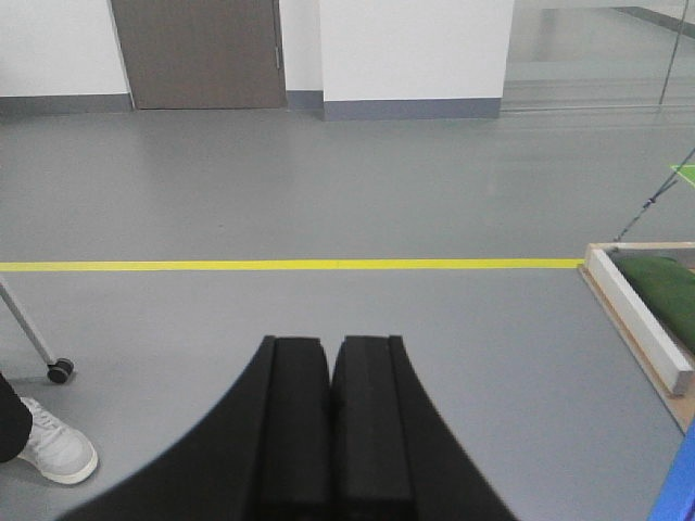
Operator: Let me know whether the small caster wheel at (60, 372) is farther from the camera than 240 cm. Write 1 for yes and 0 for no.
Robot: 0
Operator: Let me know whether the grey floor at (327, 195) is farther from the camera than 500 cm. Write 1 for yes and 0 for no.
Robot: 0
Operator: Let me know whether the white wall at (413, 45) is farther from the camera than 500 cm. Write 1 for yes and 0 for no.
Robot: 0
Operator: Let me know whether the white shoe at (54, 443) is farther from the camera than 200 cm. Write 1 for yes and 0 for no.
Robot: 0
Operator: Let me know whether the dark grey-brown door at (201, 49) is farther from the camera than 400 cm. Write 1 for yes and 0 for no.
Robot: 0
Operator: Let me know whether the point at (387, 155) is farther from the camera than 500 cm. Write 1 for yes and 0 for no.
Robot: 0
